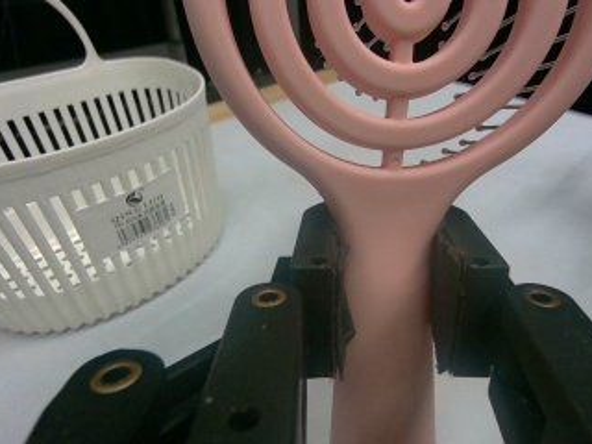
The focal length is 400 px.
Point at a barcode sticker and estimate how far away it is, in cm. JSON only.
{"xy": [124, 219], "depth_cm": 19.0}
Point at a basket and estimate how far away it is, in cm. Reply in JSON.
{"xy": [86, 204], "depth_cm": 17.7}
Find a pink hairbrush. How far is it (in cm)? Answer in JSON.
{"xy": [389, 200], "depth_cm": 8.4}
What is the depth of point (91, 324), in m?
0.213
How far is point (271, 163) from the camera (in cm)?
35.7
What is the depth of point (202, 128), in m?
0.221
